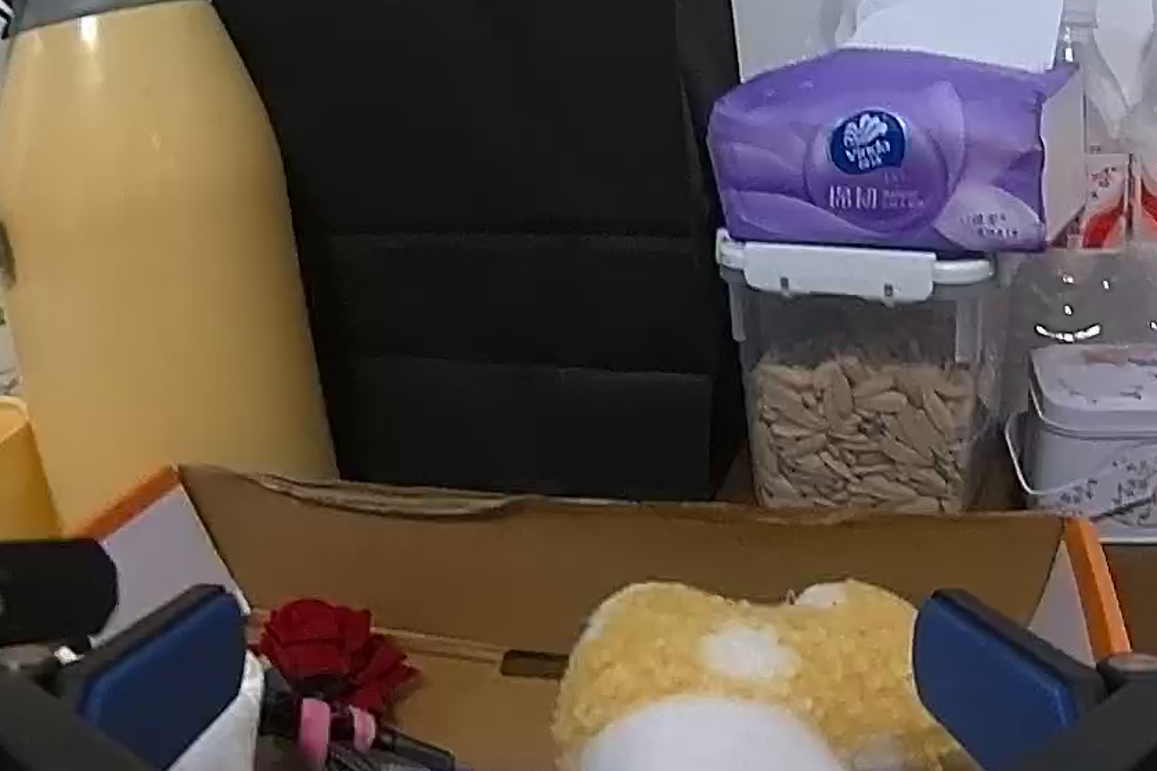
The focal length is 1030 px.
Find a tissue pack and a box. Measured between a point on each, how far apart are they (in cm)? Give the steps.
Tissue pack: pixel (853, 144), depth ≈ 36.7 cm
Box: pixel (868, 349), depth ≈ 39.8 cm
Offset in the image plane ≈ 7.7 cm
Depth offset = 39.8 - 36.7 = 3.1 cm
Distance = sqrt(offset in the image plane^2 + depth offset^2) = sqrt(7.7^2 + 3.1^2) = 8.3 cm
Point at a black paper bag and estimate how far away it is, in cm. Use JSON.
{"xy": [476, 13], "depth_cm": 43.6}
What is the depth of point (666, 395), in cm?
45.4
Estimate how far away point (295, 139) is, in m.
0.495
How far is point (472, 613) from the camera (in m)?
0.357
